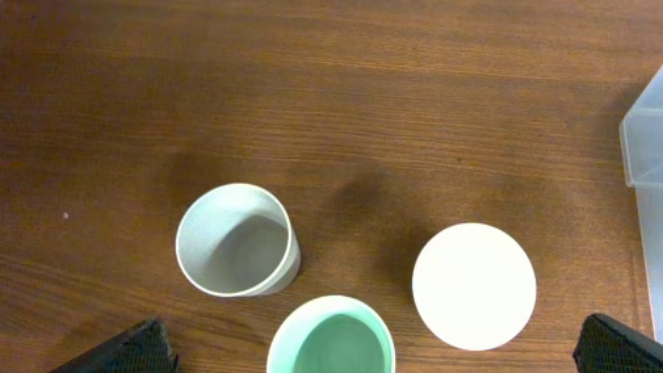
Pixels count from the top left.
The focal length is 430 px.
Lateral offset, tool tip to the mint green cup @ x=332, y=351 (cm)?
Approximately 3.6cm left.
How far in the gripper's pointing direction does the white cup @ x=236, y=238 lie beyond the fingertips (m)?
Roughly 0.231m ahead of the tips.
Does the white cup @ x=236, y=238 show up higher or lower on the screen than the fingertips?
The white cup @ x=236, y=238 is higher in the photo.
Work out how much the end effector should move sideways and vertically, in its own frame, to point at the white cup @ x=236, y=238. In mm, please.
It's 118mm left and 121mm down in the gripper's frame.
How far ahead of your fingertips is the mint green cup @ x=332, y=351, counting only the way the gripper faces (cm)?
About 17.2cm, forward only.
